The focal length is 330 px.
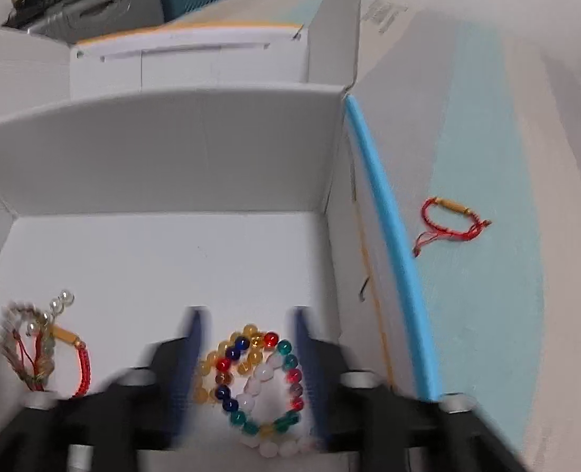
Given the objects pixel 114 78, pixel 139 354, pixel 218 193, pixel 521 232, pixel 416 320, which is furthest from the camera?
pixel 114 78

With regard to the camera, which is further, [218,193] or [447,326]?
[218,193]

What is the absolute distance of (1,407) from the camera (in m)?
0.152

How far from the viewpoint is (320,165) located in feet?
0.793

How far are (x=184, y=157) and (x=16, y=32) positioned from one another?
28.8 cm

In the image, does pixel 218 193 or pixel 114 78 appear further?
pixel 114 78

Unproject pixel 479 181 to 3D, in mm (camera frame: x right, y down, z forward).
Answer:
(229, -64, 341)

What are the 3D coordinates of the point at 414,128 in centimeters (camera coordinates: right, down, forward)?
(16.9, -14.3, 39.9)

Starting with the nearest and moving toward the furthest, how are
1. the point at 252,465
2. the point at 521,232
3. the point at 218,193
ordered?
the point at 252,465 → the point at 218,193 → the point at 521,232

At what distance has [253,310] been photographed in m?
0.228

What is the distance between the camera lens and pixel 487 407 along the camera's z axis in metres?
0.186

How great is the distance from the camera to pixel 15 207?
0.248 metres

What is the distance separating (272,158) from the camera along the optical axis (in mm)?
235

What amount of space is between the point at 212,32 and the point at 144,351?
389mm

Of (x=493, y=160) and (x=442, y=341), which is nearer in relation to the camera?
(x=442, y=341)

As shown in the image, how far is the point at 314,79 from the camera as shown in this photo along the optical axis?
0.340 metres

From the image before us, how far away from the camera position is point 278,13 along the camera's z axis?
69.1 cm

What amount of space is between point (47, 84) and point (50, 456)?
0.442m

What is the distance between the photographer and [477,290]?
24.6 centimetres

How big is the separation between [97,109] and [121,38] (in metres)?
0.266

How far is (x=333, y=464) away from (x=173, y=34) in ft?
1.608

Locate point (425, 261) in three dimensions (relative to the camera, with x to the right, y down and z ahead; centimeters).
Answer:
(11.6, 2.1, 26.1)

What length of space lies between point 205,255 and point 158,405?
0.194 meters
